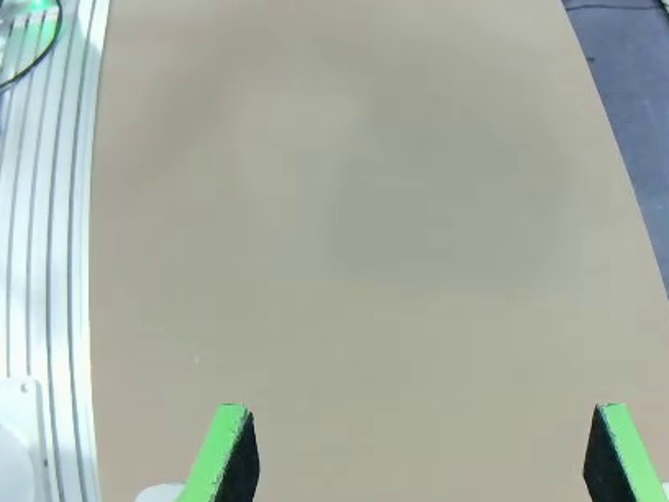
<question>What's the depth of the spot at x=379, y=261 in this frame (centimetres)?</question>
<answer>57.8 cm</answer>
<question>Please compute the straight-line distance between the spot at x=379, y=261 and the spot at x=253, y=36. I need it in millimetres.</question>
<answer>314 mm</answer>
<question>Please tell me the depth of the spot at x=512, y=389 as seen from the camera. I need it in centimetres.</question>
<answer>53.9 cm</answer>
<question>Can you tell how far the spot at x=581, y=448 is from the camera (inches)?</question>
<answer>20.5 in</answer>
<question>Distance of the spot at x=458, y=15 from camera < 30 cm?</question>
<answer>no</answer>
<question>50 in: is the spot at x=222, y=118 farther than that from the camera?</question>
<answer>no</answer>
